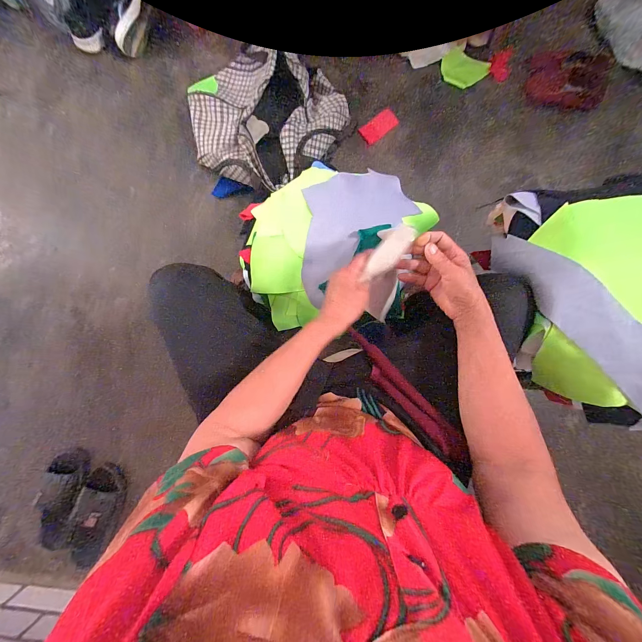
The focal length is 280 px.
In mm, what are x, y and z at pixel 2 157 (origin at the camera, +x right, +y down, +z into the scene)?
(-1065, -549, 935)

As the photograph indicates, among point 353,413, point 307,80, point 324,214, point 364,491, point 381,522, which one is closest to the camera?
point 381,522

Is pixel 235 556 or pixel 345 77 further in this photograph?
pixel 345 77

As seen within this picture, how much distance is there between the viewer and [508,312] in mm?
444

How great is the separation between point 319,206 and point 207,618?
0.568 metres

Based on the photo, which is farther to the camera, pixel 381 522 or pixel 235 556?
pixel 381 522

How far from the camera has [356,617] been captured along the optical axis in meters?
0.153

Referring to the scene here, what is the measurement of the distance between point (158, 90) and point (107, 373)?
97.3 cm

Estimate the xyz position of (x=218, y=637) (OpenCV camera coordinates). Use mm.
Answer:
(-54, 166, 147)

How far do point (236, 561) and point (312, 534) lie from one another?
0.052 m

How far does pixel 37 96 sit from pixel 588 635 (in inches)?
65.33

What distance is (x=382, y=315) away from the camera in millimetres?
535

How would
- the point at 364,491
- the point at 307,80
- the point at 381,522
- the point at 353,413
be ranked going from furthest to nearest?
1. the point at 307,80
2. the point at 353,413
3. the point at 364,491
4. the point at 381,522

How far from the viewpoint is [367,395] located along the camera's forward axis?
41.0 centimetres

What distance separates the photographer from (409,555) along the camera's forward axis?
7.55 inches

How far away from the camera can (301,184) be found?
575mm

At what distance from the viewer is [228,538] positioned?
0.195m

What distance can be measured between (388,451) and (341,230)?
40.3 centimetres

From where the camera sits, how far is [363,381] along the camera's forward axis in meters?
0.430

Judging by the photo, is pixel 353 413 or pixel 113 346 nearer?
pixel 353 413

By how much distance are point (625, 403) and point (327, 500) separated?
46.9 centimetres

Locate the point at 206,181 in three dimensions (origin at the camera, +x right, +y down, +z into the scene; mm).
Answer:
(-384, -466, 932)

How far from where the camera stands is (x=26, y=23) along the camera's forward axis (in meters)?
0.978
